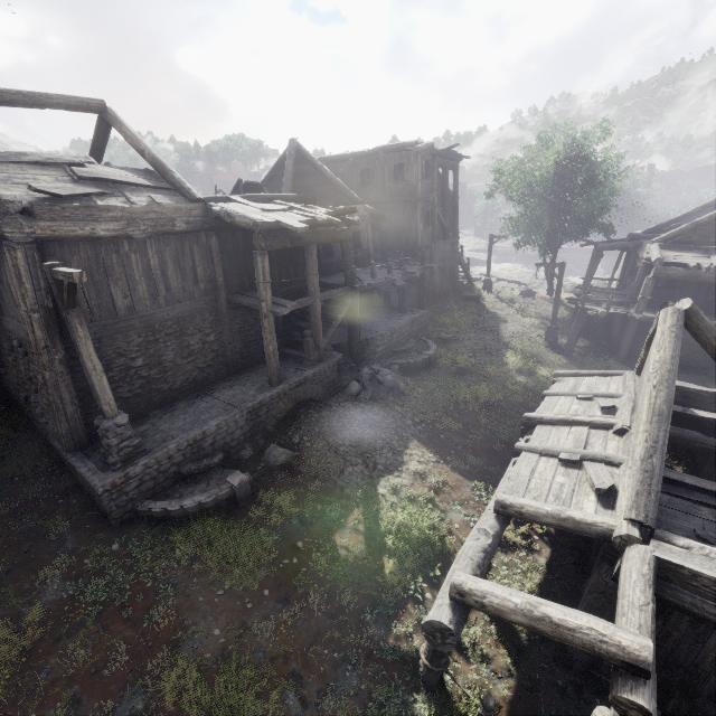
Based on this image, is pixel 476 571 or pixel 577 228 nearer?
pixel 476 571

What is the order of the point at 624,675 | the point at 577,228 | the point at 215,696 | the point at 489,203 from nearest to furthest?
the point at 624,675 → the point at 215,696 → the point at 577,228 → the point at 489,203

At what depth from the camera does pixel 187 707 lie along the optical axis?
5.81 meters

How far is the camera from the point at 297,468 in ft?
35.1

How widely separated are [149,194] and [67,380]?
5771 mm

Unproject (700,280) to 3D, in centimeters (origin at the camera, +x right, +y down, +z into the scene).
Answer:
(1576, -357, 1645)

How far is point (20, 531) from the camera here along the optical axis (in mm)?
8047

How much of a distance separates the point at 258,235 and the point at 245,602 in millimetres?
9405

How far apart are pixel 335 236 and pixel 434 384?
7442 millimetres

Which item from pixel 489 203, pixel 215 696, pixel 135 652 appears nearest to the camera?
pixel 215 696

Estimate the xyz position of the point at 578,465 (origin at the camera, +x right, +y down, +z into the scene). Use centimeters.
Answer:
(509, 249, 824)

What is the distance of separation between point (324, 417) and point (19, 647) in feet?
28.5

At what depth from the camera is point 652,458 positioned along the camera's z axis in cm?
655

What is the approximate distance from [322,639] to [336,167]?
80.8ft

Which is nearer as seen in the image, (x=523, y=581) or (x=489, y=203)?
(x=523, y=581)

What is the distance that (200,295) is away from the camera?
11859 millimetres

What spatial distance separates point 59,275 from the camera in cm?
683

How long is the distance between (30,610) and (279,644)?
15.7 ft

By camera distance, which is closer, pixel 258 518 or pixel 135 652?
pixel 135 652

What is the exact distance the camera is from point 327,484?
1030cm

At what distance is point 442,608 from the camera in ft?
18.6

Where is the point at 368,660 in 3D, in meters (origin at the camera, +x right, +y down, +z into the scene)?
(0.20, 5.66, 6.69)

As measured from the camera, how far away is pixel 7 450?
10.1 metres
